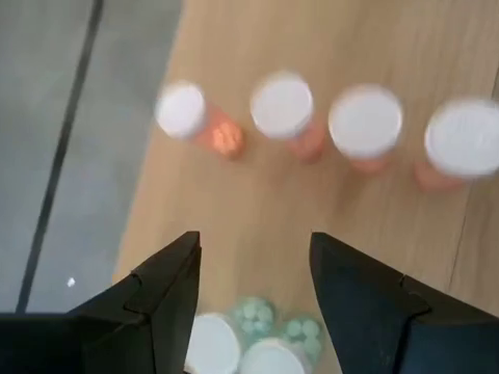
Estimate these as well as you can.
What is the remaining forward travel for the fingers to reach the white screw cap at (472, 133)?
approx. 16 mm

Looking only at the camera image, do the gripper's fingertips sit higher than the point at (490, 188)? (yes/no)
no

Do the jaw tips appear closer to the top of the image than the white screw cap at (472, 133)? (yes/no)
no

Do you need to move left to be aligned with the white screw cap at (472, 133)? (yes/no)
no

